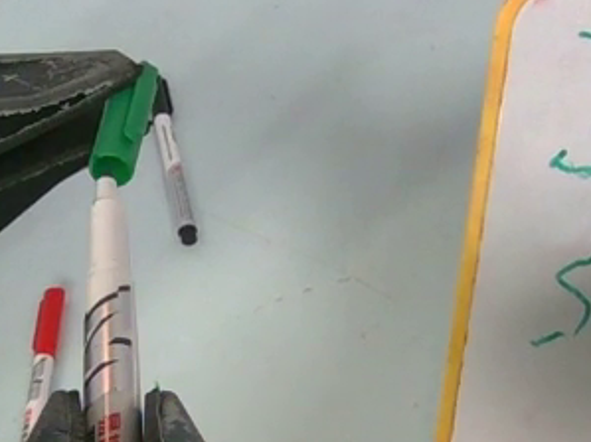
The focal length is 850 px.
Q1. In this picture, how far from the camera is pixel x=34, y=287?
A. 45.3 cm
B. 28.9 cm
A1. A

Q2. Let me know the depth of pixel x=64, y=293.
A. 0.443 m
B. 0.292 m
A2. A

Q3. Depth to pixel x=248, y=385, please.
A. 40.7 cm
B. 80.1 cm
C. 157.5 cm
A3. A

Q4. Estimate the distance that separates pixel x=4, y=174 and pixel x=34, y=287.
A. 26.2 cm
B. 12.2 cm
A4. A

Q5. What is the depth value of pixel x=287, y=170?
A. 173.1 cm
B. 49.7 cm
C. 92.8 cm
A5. B

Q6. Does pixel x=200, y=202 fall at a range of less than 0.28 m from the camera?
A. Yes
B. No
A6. B

